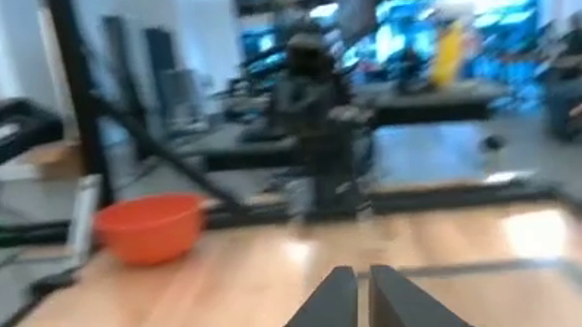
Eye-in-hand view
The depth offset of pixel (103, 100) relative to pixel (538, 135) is -4277 mm.
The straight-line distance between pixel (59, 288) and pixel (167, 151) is 263 mm.
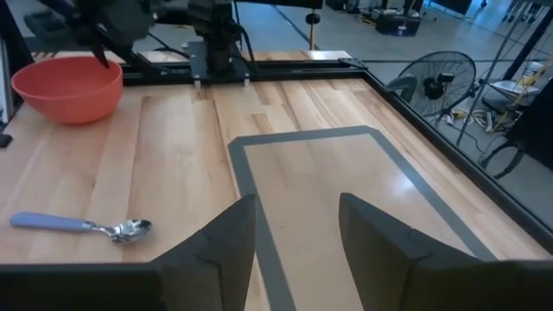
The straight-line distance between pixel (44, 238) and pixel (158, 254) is 130 mm.
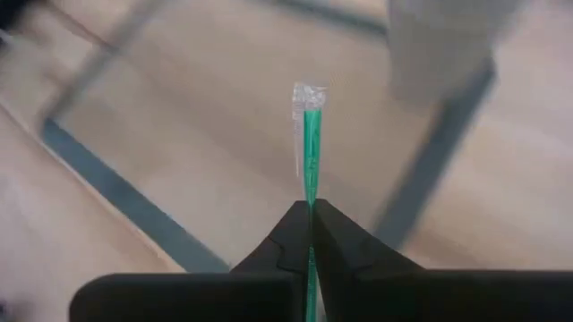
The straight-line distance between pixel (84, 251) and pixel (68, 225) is 39 mm.
